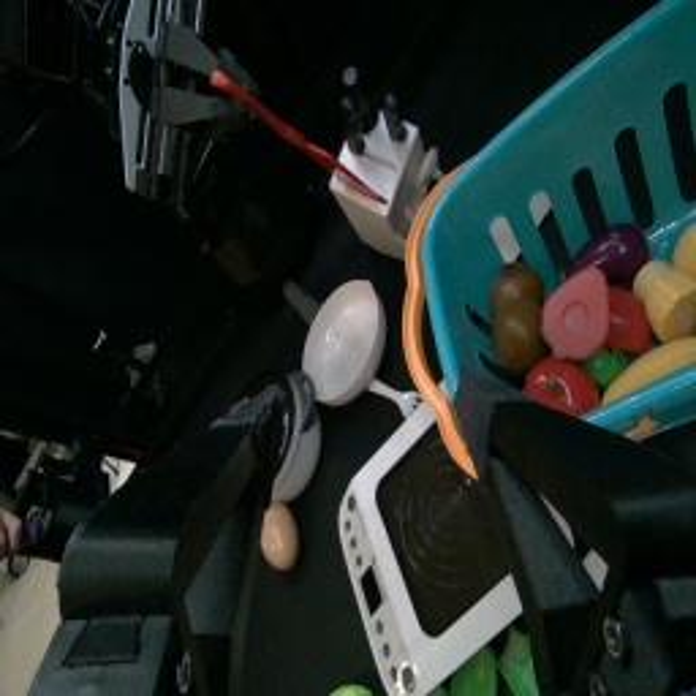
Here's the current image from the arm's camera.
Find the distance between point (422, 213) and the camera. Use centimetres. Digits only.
32.6
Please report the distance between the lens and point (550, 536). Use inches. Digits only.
4.3
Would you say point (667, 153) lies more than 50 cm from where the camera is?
no
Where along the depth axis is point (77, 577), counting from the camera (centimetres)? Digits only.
7.1
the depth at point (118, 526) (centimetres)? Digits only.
7.5
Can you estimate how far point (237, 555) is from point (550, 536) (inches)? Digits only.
3.2
